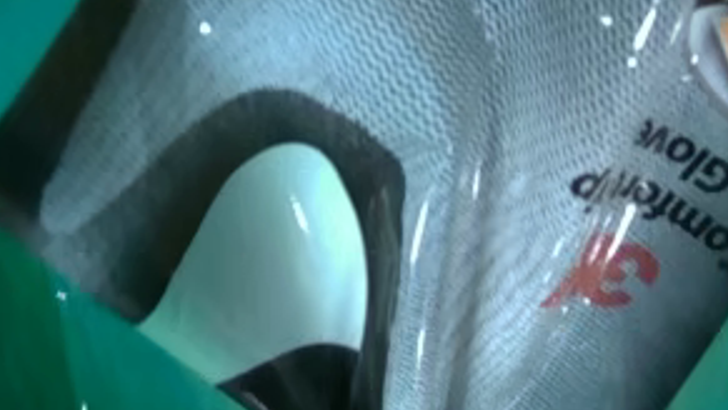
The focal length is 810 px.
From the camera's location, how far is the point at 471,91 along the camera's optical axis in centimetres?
8.2

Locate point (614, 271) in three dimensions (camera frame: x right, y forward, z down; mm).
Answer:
(27, 87, 7)

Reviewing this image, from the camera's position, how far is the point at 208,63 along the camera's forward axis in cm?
8.3

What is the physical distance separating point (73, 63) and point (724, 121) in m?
0.067

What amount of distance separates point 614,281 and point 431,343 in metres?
0.021

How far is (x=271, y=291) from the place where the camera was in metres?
0.091

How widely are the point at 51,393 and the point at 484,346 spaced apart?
53 mm

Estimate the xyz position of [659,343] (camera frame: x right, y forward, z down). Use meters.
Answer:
(0.033, 0.089, 0.016)

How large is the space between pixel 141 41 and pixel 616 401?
2.57 inches

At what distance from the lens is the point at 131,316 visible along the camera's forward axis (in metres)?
0.095

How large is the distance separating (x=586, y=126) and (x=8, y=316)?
0.227 ft

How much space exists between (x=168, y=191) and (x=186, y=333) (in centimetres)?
1.7

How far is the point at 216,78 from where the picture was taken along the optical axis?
0.275 feet

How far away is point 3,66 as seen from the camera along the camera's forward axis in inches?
3.40

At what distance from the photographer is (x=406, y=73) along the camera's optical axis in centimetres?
8.2

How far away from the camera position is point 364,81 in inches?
3.25

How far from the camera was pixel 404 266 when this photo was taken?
0.290 ft

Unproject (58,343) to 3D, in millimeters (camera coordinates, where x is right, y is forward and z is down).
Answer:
(-36, 97, 16)
